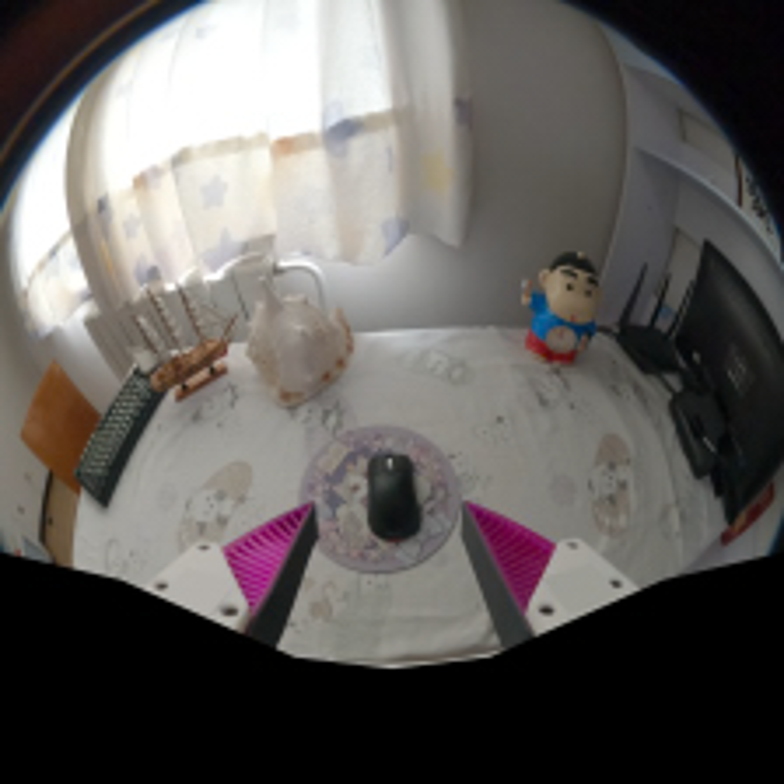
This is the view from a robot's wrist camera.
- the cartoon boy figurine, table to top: 217 millimetres
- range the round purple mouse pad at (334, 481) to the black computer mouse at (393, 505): 105 millimetres
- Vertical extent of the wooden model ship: 150 millimetres
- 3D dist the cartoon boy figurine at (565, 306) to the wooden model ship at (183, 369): 694 millimetres
